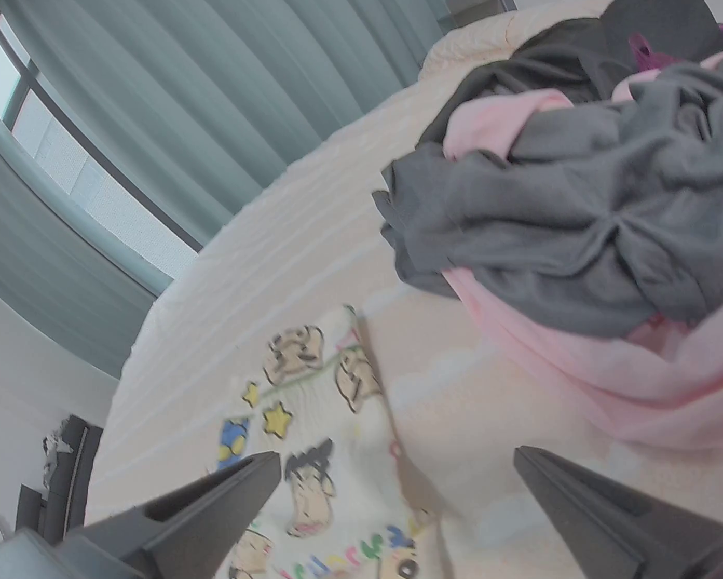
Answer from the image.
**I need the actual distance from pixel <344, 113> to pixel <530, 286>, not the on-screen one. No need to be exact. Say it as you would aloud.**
One hundred twenty-eight centimetres

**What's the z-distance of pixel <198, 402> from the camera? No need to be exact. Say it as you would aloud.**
Twenty-eight centimetres

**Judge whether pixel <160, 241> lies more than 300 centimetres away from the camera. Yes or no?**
No

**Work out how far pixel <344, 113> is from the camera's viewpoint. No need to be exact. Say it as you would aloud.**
One hundred ten centimetres

